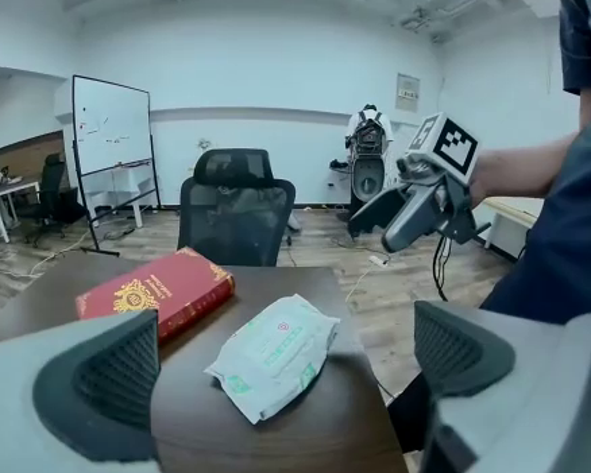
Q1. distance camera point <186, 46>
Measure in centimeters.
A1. 178.4

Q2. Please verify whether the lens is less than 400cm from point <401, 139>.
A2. Yes.

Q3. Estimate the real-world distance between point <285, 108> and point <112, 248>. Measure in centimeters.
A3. 278.3

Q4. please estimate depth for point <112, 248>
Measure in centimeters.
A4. 182.1

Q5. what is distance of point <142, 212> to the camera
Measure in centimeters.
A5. 274.7

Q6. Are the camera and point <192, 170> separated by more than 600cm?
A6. No.

